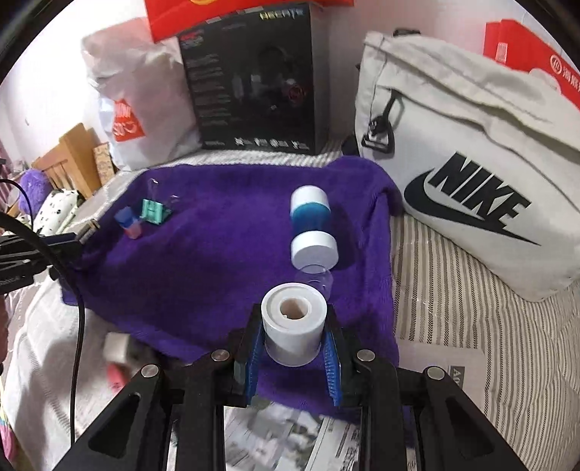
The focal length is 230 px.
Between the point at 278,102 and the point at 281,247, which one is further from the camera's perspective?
the point at 278,102

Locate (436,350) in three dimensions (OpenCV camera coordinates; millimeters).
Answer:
(108, 82, 132)

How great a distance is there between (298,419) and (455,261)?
0.200 m

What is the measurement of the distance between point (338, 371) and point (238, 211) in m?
0.211

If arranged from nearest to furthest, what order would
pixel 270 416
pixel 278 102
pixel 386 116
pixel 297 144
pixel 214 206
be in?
1. pixel 270 416
2. pixel 386 116
3. pixel 214 206
4. pixel 278 102
5. pixel 297 144

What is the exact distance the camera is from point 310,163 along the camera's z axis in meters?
0.329

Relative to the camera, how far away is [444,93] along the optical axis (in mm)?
150

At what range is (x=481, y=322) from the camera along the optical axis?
14.2cm

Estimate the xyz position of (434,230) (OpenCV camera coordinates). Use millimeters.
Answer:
(156, -8, 220)

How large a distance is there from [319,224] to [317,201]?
28 millimetres

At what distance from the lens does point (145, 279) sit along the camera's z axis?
200 millimetres

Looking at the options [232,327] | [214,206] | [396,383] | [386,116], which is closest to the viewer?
[396,383]

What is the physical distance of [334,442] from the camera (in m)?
0.102

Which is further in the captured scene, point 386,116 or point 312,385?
point 386,116

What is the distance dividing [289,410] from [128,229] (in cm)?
25.2

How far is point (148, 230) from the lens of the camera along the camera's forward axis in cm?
25.1

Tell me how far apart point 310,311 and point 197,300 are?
122 millimetres

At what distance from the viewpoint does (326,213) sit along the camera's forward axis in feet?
0.641

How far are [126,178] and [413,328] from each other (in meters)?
0.525

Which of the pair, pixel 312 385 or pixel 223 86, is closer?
pixel 312 385

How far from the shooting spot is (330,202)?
23.9cm

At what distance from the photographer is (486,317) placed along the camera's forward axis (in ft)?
0.475

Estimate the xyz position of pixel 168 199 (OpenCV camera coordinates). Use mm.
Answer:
(-166, -52, 288)
